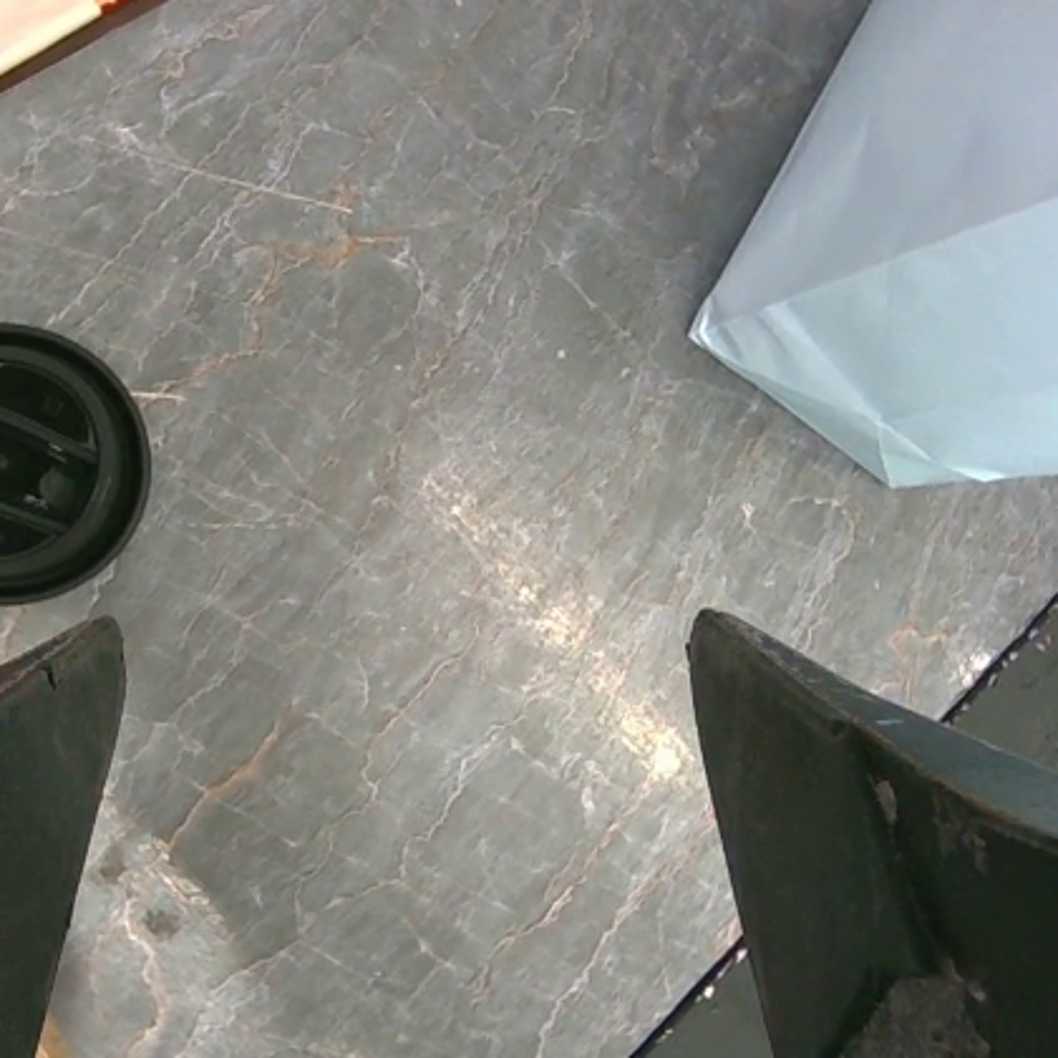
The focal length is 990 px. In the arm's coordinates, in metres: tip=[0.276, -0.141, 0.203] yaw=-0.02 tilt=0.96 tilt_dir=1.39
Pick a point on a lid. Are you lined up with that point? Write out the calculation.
Lid: at (1, 444)
Going straight down, the gripper lands at: (282, 603)
Offset right in the image ≈ -0.089 m
Offset up in the image ≈ 0.049 m
Image right, in the arm's axes = (cos(yaw), sin(yaw)) = (cos(-0.02), sin(-0.02)) = (1.000, -0.020)
Image up, in the arm's axes = (-sin(yaw), cos(yaw)) = (0.020, 1.000)
Move = offset right × image right + offset up × image up = -0.089 × (1.000, -0.020) + 0.049 × (0.020, 1.000) = (-0.088, 0.051) m
Target = tip + move = (0.276, -0.141) + (-0.088, 0.051) = (0.188, -0.090) m
Length of the move = √((-0.088)² + 0.051²) = 0.102 m
Lined up (within 0.02 m)? 0.102 ≥ 0.02, so no
